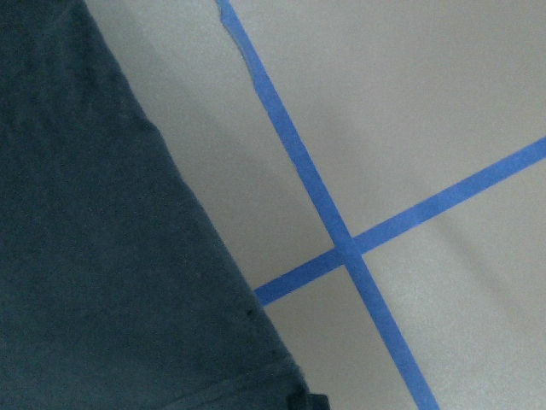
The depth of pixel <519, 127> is 8 in.
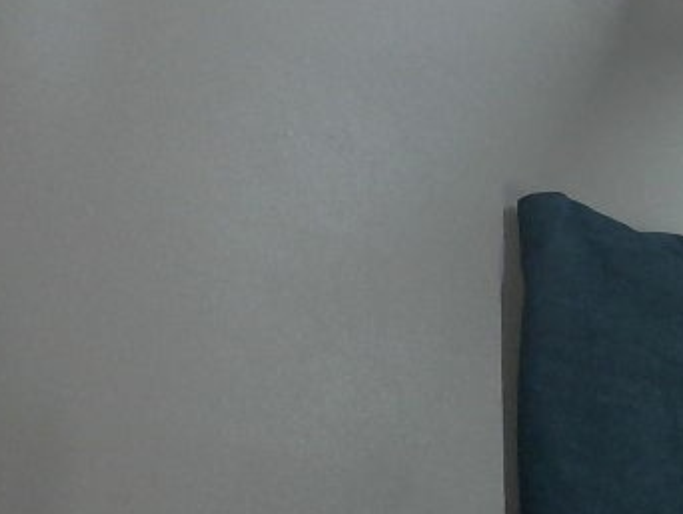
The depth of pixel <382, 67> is 15 in.
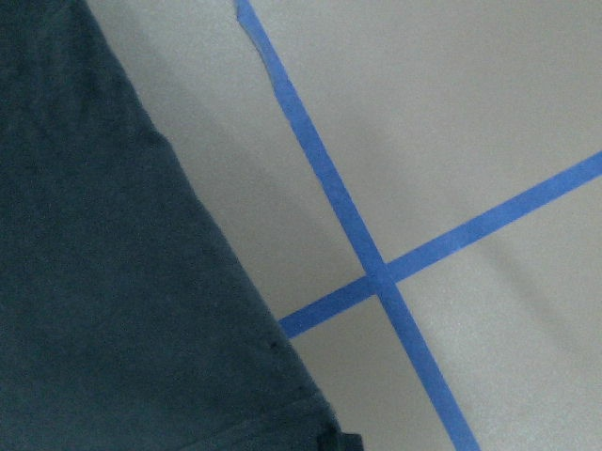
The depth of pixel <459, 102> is 8 in.
